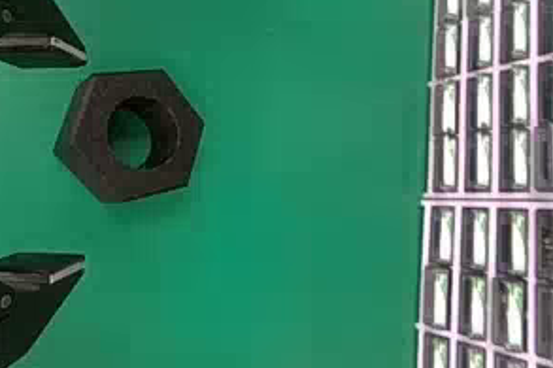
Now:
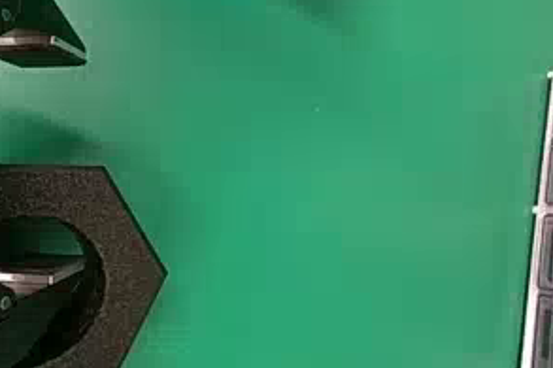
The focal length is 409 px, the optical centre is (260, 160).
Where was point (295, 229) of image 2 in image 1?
[264, 107]
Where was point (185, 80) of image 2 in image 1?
[182, 19]
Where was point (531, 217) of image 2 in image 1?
[427, 90]
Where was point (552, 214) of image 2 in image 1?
[440, 84]
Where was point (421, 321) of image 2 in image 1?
[355, 162]
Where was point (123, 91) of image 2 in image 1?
[148, 31]
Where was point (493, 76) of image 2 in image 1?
out of view
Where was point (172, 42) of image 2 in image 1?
out of view
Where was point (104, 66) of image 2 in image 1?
[134, 17]
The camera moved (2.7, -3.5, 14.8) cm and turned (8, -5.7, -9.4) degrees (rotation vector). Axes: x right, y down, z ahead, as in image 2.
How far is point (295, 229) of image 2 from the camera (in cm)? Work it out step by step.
Match in image 1: (264, 107)
Lens distortion: small
With the camera's turn undone = (264, 107) rotated by (-8, 5.7, 9.4) degrees = (308, 169)
Disparity in y = 169 − 229 = -60 px
Pixels from centre = 169 − 160 = 9 px
Depth = (focal length × move down − pixels from centre × move ahead) / disparity = (409 × (-3.5) − 9 × 14.8) / (-60) = (-1431.5 − 133.2) / (-60) = -1564.7 / (-60) = 26.1 cm
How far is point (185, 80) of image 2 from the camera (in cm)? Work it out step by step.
Match in image 1: (182, 19)
Lens distortion: small
With the camera's turn undone = (182, 19) rotated by (-8, 5.7, 9.4) degrees = (244, 74)
Disparity in x = 244 − 185 = 59 px
Pixels from centre = 244 − 260 = -16 px
Depth = (focal length × move right − pixels from centre × move ahead) / disparity = (409 × 2.7 − (-16) × 14.8) / 59 = (1104.3 − (-236.8)) / 59 = 1341.1 / 59 = 22.7 cm
